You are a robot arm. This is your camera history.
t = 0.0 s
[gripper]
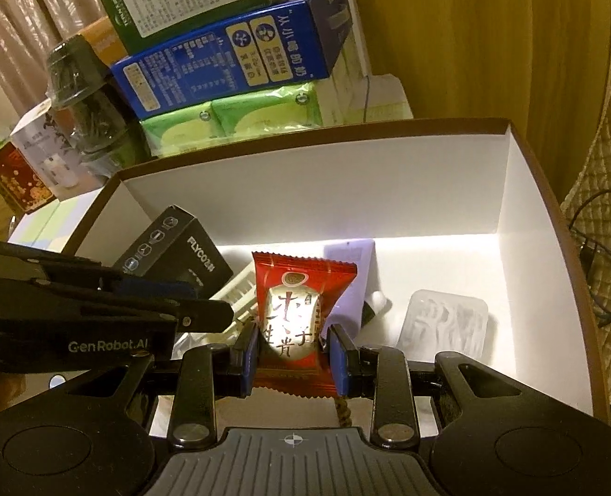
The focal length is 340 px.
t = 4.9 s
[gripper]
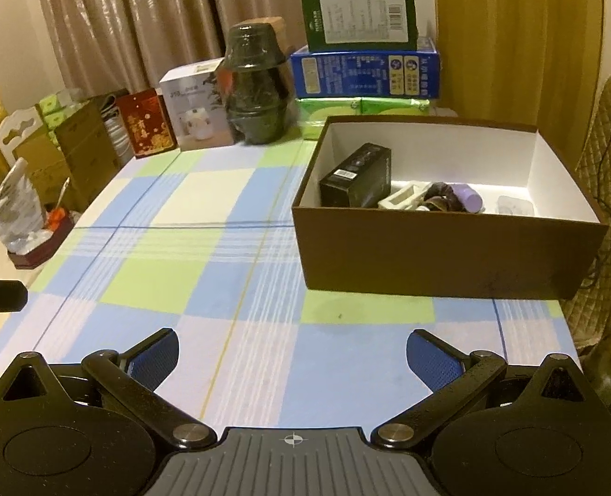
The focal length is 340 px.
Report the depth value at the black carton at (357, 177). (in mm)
Roughly 426 mm
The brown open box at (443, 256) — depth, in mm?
Roughly 330 mm
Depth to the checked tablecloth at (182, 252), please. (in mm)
Roughly 489 mm
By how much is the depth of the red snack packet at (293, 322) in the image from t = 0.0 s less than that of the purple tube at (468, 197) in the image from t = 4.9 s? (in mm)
294 mm
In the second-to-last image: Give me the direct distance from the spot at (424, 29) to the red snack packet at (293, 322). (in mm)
Roughly 524 mm
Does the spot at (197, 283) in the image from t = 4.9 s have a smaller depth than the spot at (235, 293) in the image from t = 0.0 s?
No
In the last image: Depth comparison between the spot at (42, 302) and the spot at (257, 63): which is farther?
The spot at (257, 63)
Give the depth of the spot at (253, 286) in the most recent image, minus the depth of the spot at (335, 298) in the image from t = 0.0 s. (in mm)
281 mm
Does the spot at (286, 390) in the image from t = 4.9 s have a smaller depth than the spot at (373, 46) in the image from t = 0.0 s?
Yes
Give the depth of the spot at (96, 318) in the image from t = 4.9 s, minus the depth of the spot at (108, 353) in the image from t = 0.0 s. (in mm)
296 mm
